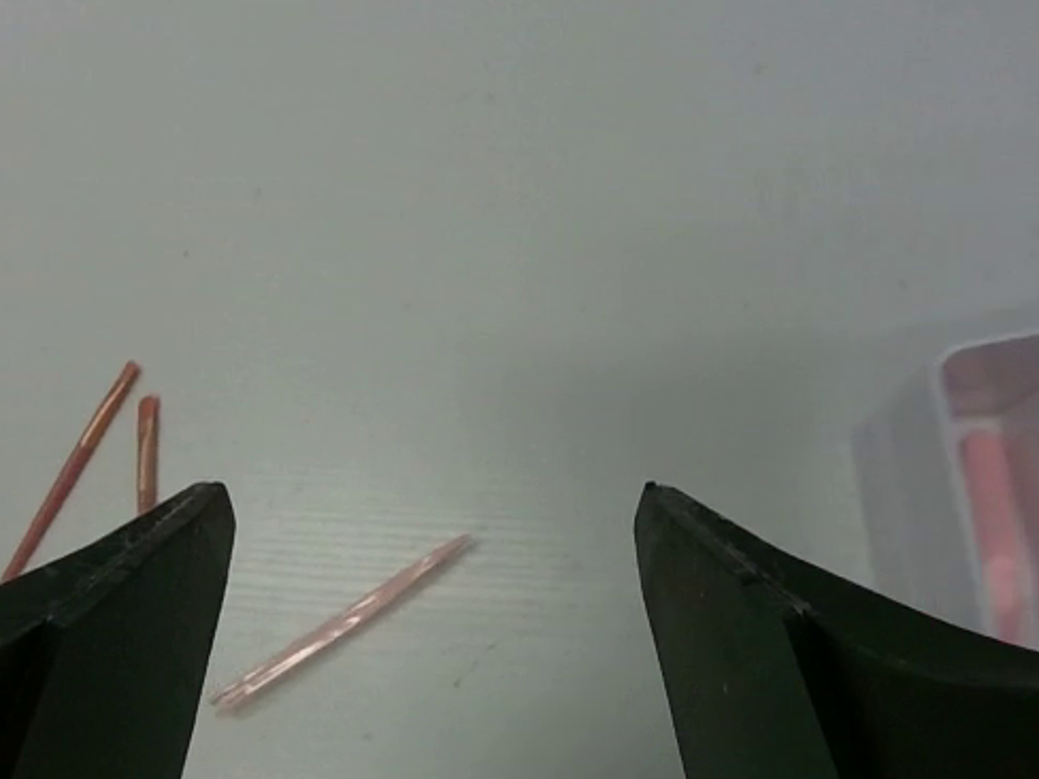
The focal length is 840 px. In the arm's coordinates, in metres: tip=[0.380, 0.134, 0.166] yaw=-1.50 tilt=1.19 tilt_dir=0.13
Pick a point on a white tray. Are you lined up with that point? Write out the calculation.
White tray: pixel (918, 488)
Where the gripper would land if lowered vertically: (494, 587)
Error right in the picture ≈ 0.146 m
Error up in the picture ≈ 0.031 m
Picture right, in the arm's axes = (cos(yaw), sin(yaw)) = (cos(-1.50), sin(-1.50)) = (0.071, -0.997)
Picture up, in the arm's axes = (-sin(yaw), cos(yaw)) = (0.997, 0.071)
Move = error right × picture right + error up × picture up = 0.146 × (0.071, -0.997) + 0.031 × (0.997, 0.071) = (0.041, -0.143) m
New position = tip + move = (0.380, 0.134) + (0.041, -0.143) = (0.421, -0.009) m
Length of the move = √(0.041² + (-0.143)²) = 0.149 m
Lined up (within 0.02 m)? 0.149 ≥ 0.02, so no
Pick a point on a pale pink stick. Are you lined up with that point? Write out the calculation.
Pale pink stick: pixel (345, 618)
Where the gripper would land if lowered vertically: (494, 587)
Error right in the picture ≈ -0.054 m
Error up in the picture ≈ -0.010 m
Picture right, in the arm's axes = (cos(yaw), sin(yaw)) = (cos(-1.50), sin(-1.50)) = (0.071, -0.997)
Picture up, in the arm's axes = (-sin(yaw), cos(yaw)) = (0.997, 0.071)
Move = error right × picture right + error up × picture up = -0.054 × (0.071, -0.997) + (-0.010) × (0.997, 0.071) = (-0.014, 0.053) m
New position = tip + move = (0.380, 0.134) + (-0.014, 0.053) = (0.366, 0.187) m
Length of the move = √((-0.014)² + 0.053²) = 0.055 m
Lined up (within 0.02 m)? 0.055 ≥ 0.02, so no
